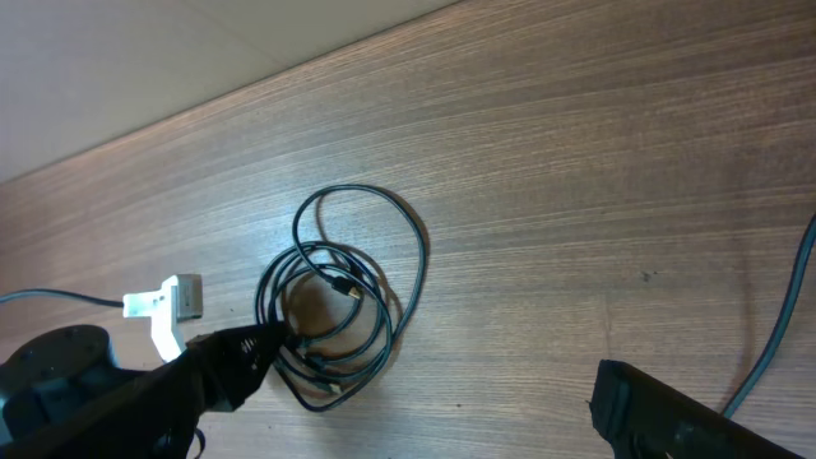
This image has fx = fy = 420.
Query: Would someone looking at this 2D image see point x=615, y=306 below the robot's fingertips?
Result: no
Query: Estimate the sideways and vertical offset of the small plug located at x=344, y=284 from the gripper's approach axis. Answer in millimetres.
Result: left: 63; down: 160
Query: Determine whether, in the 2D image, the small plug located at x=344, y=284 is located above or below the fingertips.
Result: above
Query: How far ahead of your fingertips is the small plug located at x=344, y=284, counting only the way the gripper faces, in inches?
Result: 11.5
